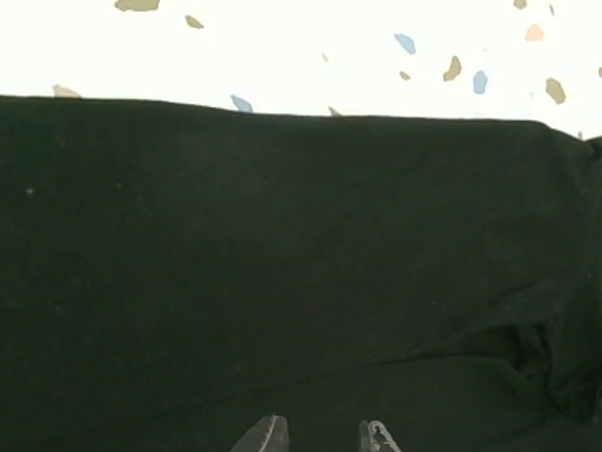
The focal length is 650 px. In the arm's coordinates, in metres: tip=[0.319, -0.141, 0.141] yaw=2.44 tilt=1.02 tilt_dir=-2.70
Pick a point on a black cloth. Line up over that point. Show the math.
Black cloth: pixel (73, 292)
Spot straight below the gripper: (150, 397)
Error right in the image ≈ -0.030 m
Error up in the image ≈ 0.040 m
Image right, in the arm's axes = (cos(yaw), sin(yaw)) = (cos(2.44), sin(2.44)) = (-0.764, 0.645)
Image up, in the arm's axes = (-sin(yaw), cos(yaw)) = (-0.645, -0.764)
Move = error right × image right + error up × image up = -0.030 × (-0.764, 0.645) + 0.040 × (-0.645, -0.764) = (-0.003, -0.050) m
Target = tip + move = (0.319, -0.141) + (-0.003, -0.050) = (0.316, -0.191) m
Distance to move = √((-0.003)² + (-0.050)²) = 0.050 m
Lined up before the move (within 0.02 m)? 0.050 ≥ 0.02, so no
